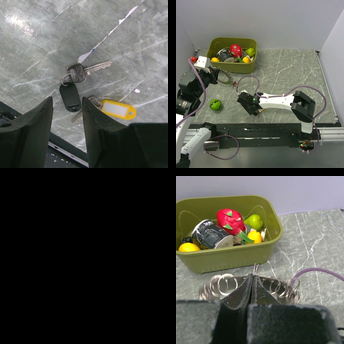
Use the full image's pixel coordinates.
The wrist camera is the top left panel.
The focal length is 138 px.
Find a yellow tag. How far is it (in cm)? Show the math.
Pixel: (116, 109)
Edges: (102, 105), (136, 114)
Apparent span = √((136 − 102)² + (114 − 105)²) = 35 px
True span ≈ 4.5 cm
Distance from the camera = focal length × true span ÷ apparent span = 138 × 4.5 ÷ 35 = 17.7 cm
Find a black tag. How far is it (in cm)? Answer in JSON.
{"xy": [70, 97], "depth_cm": 17.9}
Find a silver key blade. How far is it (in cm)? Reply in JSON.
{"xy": [97, 65], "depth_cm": 16.4}
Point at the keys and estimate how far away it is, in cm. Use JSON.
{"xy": [78, 72], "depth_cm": 16.7}
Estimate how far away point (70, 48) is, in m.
0.153
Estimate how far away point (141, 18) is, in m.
0.142
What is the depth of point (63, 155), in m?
0.245
